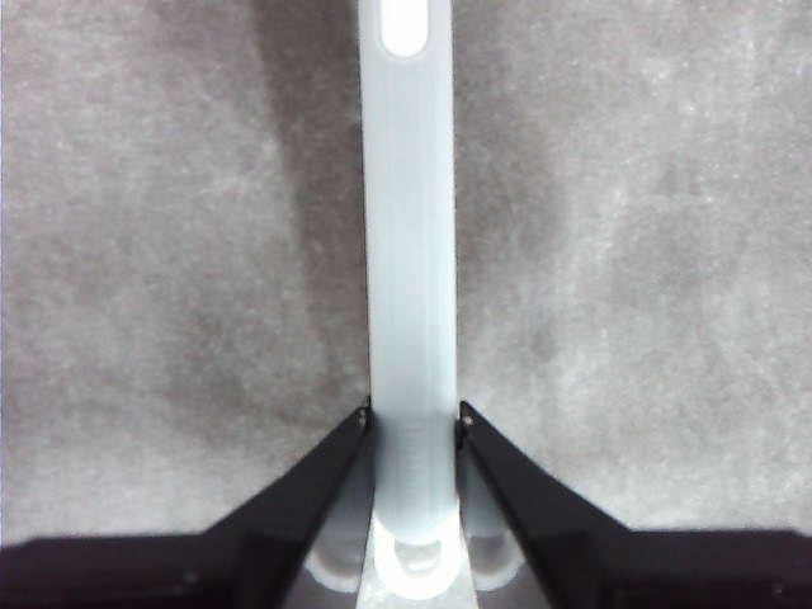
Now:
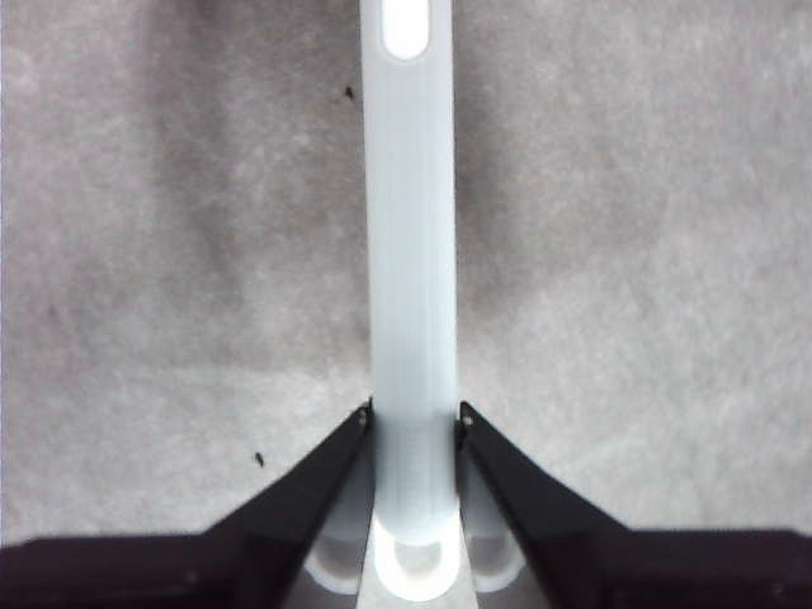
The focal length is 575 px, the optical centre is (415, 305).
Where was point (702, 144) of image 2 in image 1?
[787, 181]
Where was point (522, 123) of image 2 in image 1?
[591, 132]
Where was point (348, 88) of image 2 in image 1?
hidden
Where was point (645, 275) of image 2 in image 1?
[713, 323]
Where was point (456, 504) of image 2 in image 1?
moved
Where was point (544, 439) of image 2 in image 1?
hidden
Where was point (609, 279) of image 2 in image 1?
[673, 323]
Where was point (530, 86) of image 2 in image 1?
[605, 92]
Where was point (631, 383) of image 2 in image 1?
[687, 448]
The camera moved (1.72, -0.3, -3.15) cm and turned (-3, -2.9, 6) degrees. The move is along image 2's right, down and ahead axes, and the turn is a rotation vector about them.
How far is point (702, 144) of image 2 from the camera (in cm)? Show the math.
In image 1: (787, 181)
Lens distortion: small
With the camera's turn undone = (787, 181) rotated by (3, 2.9, -6) degrees = (818, 102)
Shift in x = 818 − 702 = 116 px
Pixels from centre = 818 − 415 = 403 px
Depth = (focal length × move right − pixels from centre × move ahead) ÷ shift = (575 × 1.72 − 403 × (-3.15)) ÷ 116 = (989 − (-1269.45)) ÷ 116 = 2258.45 ÷ 116 = 19.5 cm
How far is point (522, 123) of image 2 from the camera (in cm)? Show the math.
In image 1: (591, 132)
Lens distortion: small
With the camera's turn undone = (591, 132) rotated by (3, 2.9, -6) degrees = (605, 76)
Shift in x = 605 − 522 = 83 px
Pixels from centre = 605 − 415 = 190 px
Depth = (focal length × move right − pixels from centre × move ahead) ÷ shift = (575 × 1.72 − 190 × (-3.15)) ÷ 83 = (989 − (-598.5)) ÷ 83 = 1587.5 ÷ 83 = 19.1 cm
